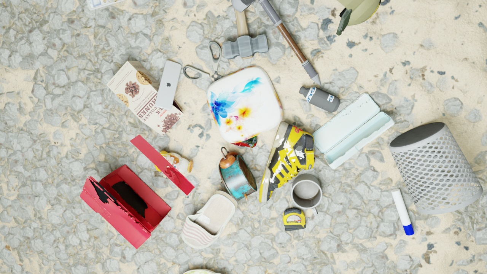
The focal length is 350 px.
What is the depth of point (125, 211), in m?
0.855
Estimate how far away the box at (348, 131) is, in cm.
92.9
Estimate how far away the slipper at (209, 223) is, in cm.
101.7
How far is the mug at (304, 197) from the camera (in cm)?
98.1
